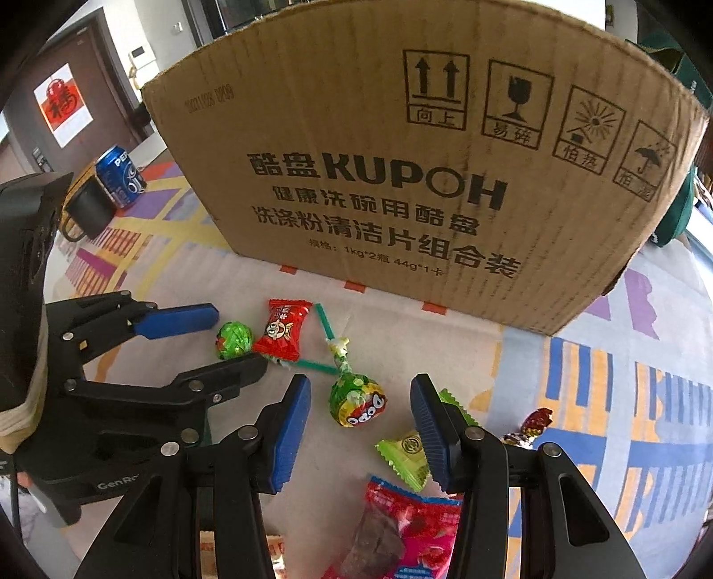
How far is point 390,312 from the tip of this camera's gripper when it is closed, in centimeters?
4.8

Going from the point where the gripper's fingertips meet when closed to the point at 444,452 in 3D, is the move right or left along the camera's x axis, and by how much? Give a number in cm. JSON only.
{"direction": "right", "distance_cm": 2.4}

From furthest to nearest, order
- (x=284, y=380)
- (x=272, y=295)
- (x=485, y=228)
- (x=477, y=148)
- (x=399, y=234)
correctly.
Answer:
(x=272, y=295), (x=284, y=380), (x=399, y=234), (x=485, y=228), (x=477, y=148)

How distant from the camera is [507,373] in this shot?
13.1 centimetres

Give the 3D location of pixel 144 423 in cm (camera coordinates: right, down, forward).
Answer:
(-8.2, 4.4, 7.3)

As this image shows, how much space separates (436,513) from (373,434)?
0.051m

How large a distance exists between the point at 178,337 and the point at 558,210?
23.0 cm

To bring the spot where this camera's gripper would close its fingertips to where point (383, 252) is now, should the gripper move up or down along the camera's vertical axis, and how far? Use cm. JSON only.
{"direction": "up", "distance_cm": 6.2}

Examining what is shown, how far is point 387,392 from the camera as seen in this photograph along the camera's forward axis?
13.7cm

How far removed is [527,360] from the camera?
132 mm

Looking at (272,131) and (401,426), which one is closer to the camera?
(272,131)

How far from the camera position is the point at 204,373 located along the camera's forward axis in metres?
0.110

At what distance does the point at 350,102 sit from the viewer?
2.56 inches

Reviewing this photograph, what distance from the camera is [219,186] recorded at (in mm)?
125

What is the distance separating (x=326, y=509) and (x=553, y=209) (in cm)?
15.9

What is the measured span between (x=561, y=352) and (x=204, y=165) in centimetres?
22.5

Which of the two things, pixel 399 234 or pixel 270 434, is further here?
pixel 399 234

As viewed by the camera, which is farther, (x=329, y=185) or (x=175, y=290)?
(x=175, y=290)

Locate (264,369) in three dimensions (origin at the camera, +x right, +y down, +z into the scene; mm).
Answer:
(-54, 35, 145)

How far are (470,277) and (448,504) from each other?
0.345 feet

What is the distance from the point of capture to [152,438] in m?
0.068

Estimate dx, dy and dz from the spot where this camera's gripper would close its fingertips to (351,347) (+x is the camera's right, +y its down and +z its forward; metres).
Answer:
(-0.006, -0.014, 0.022)

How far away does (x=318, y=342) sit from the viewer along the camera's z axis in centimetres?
15.6

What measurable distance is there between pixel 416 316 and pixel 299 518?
13.0 cm

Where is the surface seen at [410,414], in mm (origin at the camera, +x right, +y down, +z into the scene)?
(25, 54, 129)

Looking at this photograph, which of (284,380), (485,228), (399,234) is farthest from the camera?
(284,380)

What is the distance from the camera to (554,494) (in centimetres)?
4.5
